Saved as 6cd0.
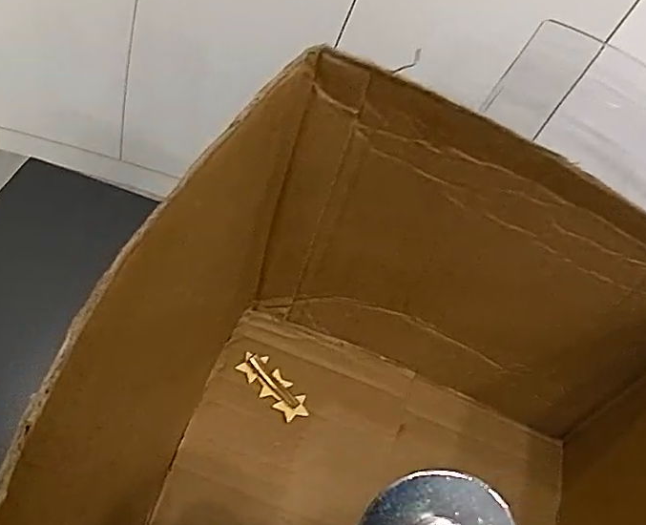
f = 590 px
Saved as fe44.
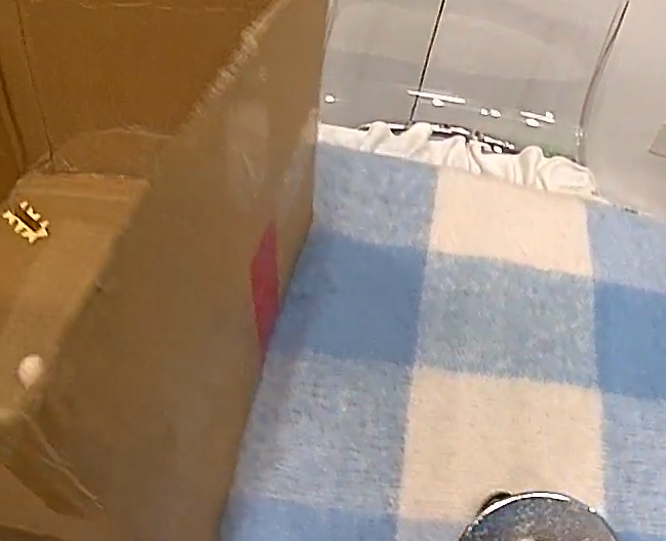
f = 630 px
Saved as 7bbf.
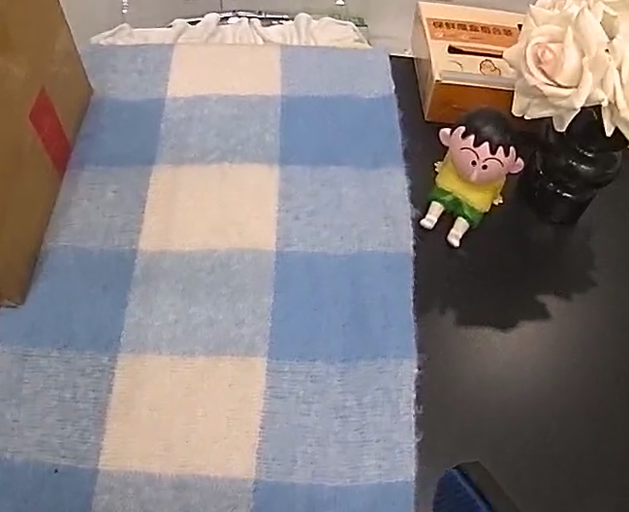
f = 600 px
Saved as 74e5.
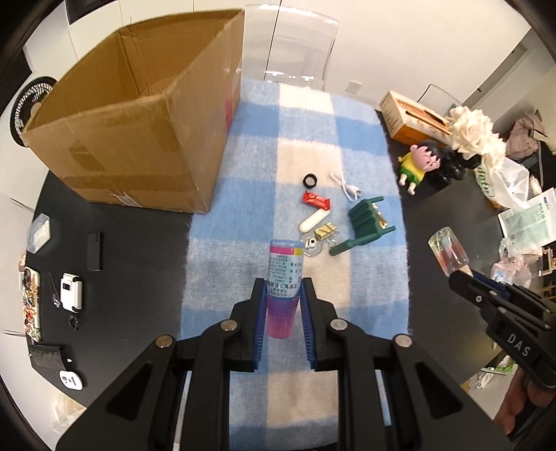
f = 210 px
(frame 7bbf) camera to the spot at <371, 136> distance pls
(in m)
In camera coordinates, the spot at <371, 136> has a depth of 0.63 meters.
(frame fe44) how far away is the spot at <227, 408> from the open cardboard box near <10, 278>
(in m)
The segment joining the open cardboard box near <10, 278> and the spot at <227, 408> has a length of 0.23 meters.
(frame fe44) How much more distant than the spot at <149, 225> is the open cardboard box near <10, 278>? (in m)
Along the optical axis, the open cardboard box near <10, 278> is offset behind the spot at <149, 225> by 0.24 meters.
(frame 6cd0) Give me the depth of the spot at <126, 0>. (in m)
The camera is separated from the spot at <126, 0> by 1.08 meters.
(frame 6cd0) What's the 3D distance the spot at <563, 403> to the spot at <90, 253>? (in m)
From the spot at <563, 403> to the spot at <90, 253> it is 0.37 meters.
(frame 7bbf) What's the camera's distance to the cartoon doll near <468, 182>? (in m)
The image puts the cartoon doll near <468, 182> at a depth of 0.57 meters.
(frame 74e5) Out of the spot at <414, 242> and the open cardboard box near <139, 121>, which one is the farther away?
Of the spot at <414, 242> and the open cardboard box near <139, 121>, the one with the larger depth is the spot at <414, 242>.
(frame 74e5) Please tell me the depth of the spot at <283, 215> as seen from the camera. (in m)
The z-distance from the camera to the spot at <283, 215> is 0.34 meters.
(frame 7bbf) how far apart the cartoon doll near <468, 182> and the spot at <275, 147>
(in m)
Measured point to point, the cartoon doll near <468, 182> and the spot at <275, 147> are 0.20 meters apart.
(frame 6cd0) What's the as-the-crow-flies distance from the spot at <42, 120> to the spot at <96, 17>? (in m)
Measured in 3D, the distance from the spot at <42, 120> to the spot at <96, 17> is 0.35 meters.
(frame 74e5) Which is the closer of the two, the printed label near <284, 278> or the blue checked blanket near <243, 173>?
Of the blue checked blanket near <243, 173> and the printed label near <284, 278>, the one nearer the lens is the printed label.
